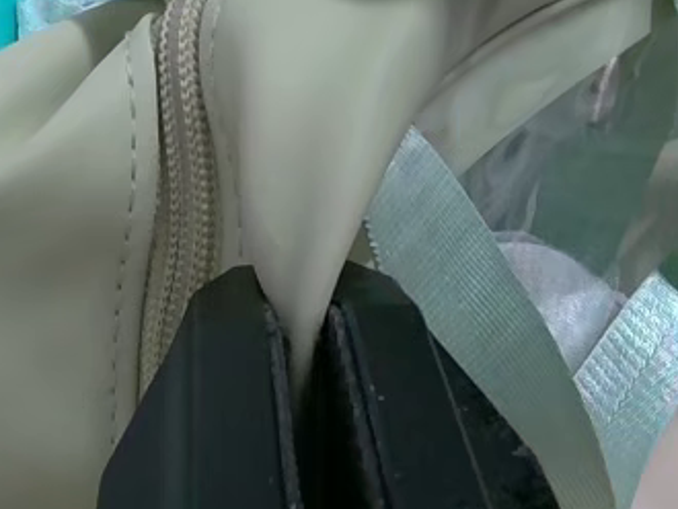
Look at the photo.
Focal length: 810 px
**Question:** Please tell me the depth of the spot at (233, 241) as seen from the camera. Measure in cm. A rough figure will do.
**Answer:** approximately 10 centimetres

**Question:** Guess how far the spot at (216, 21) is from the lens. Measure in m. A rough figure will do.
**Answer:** approximately 0.10 metres

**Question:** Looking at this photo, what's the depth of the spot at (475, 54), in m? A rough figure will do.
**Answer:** approximately 0.13 metres

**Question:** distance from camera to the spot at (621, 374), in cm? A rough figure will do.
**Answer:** approximately 20 centimetres

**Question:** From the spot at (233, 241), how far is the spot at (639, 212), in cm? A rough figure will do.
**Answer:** approximately 15 centimetres

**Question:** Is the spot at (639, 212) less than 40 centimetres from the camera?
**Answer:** yes

